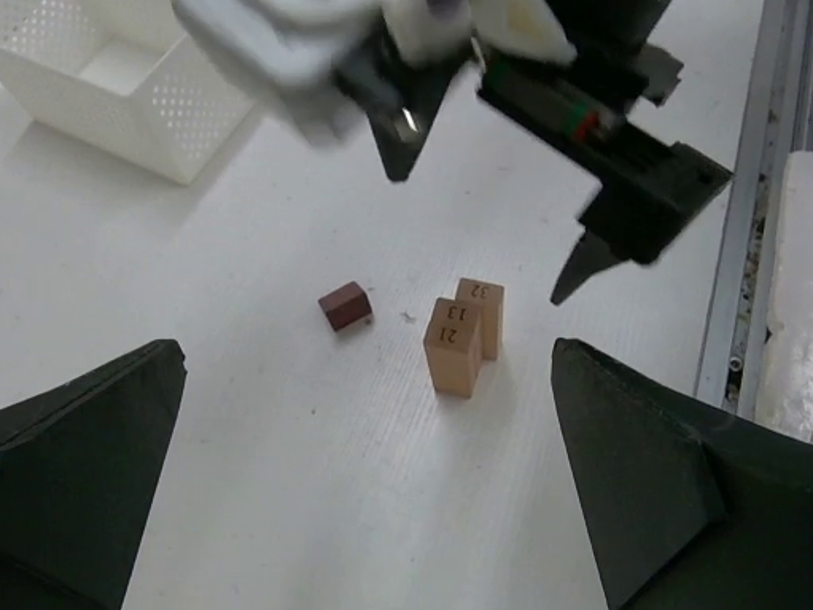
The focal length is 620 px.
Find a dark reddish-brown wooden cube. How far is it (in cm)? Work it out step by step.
Position in the image: (347, 305)
Edges: (326, 317), (366, 297)
Apparent span = √((366 − 326)² + (317 − 297)²) = 45 px
Actual span ≈ 2.9 cm
Distance from the camera = focal length × actual span ÷ apparent span = 620 × 2.9 ÷ 45 = 40.0 cm
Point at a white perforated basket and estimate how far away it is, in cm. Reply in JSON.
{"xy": [80, 34], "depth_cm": 57.9}
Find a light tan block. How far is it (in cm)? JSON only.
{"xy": [454, 328], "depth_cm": 32.9}
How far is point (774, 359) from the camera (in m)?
0.370
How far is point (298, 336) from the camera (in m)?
0.425
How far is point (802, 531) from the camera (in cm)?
5.9
